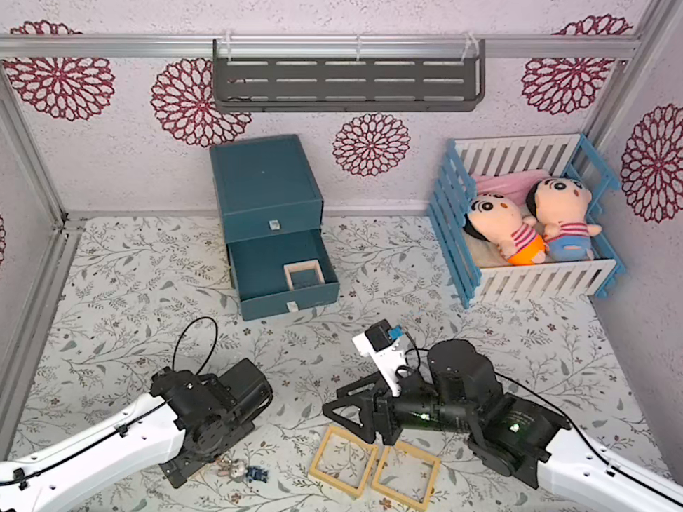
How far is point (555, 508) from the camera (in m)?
0.828
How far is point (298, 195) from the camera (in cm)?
95.8
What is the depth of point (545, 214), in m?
1.055
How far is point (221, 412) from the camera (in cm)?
58.2
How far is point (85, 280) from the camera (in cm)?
112.3
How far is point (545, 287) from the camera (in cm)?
106.3
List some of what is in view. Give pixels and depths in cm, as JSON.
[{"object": "orange dressed plush doll", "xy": [517, 239], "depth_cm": 104.3}, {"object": "blue dressed plush doll", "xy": [558, 204], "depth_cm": 104.1}, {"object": "blue white toy crib", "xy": [525, 217], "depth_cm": 108.9}]
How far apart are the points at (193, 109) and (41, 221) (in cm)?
47.7
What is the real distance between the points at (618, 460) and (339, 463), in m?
0.449
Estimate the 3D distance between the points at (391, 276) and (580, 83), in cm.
53.9
